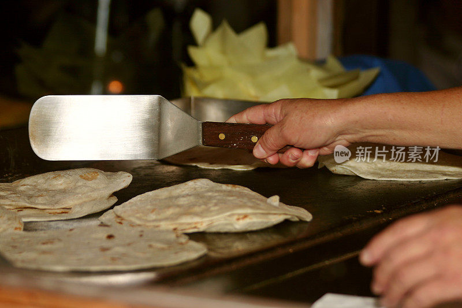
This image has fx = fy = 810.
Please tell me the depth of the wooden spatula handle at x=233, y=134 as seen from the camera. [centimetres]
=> It's roughly 92.1 cm from the lens.
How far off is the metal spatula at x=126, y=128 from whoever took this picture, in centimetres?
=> Roughly 90.2 cm from the viewpoint.
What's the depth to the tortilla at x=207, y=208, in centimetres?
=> It's about 79.9 cm away.
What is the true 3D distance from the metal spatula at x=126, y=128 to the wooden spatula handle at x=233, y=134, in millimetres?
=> I get 122 mm.
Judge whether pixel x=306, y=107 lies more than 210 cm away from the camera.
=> Nope.
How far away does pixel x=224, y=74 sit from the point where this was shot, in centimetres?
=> About 125.0 cm.
